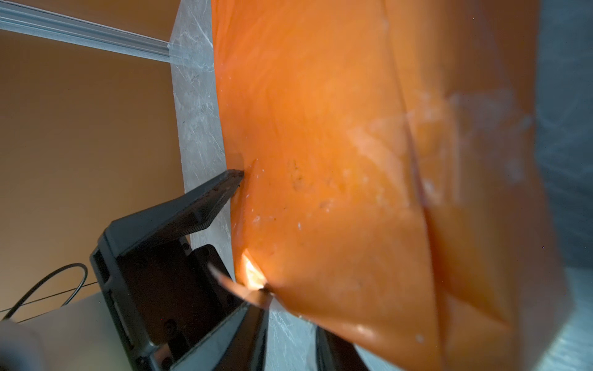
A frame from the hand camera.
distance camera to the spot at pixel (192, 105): 48.8 cm.
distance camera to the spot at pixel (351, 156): 5.4 cm.
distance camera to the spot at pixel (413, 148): 4.4 cm.
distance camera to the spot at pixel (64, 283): 52.9 cm.
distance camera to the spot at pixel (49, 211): 51.0 cm.
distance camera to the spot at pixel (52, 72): 52.8 cm.
